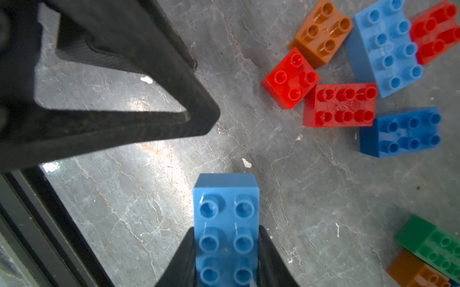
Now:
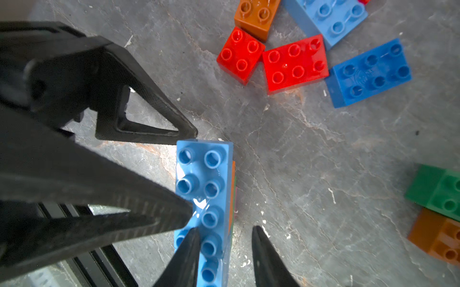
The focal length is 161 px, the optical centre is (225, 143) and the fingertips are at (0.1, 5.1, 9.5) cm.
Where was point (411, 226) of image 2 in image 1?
[391, 262]
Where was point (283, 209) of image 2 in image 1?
[291, 237]
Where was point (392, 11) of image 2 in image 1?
[431, 76]
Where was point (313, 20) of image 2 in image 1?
[372, 67]
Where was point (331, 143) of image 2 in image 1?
[349, 184]
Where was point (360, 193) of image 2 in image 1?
[361, 231]
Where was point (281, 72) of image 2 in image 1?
[331, 112]
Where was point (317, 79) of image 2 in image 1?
[360, 126]
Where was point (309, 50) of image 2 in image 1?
[363, 97]
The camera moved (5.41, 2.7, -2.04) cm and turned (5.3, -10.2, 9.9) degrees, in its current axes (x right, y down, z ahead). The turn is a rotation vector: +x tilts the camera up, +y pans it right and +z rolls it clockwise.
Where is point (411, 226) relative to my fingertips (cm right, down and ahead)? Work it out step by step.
Match in image 1: (391, 262)
Lens distortion: small
Without the rotation = (391, 262) rotated by (-5.3, 10.2, -9.9) degrees = (513, 279)
Disparity in x = 513 - 411 = 102 px
Pixels from centre = 513 - 225 = 288 px
Depth = (focal length × move right - pixels from centre × move ahead) / disparity = (161 × 5.41 - 288 × (-2.04)) / 102 = (871.01 - (-587.52)) / 102 = 1458.53 / 102 = 14.3 cm
Right of the camera ≈ 16.5 cm
Down from the camera ≈ 7.0 cm
Offset = (right, down, depth) - fingertips = (16.5, 7.0, 14.3) - (0.1, 5.1, 9.5) = (16.4, 1.9, 4.8) cm
Is that point where the fingertips would close? no
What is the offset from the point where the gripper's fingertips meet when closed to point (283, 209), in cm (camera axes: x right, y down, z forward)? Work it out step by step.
Match in image 1: (291, 237)
Lens distortion: small
Without the rotation = (291, 237) rotated by (-5.3, 10.2, -9.9) degrees = (353, 252)
Disparity in x = 353 - 283 = 70 px
Pixels from centre = 353 - 225 = 128 px
Depth = (focal length × move right - pixels from centre × move ahead) / disparity = (161 × 5.41 - 128 × (-2.04)) / 70 = (871.01 - (-261.12)) / 70 = 1132.13 / 70 = 16.2 cm
Right of the camera ≈ 5.7 cm
Down from the camera ≈ 6.2 cm
Offset = (right, down, depth) - fingertips = (5.7, 6.2, 16.2) - (0.1, 5.1, 9.5) = (5.6, 1.1, 6.7) cm
Is that point where the fingertips would close? no
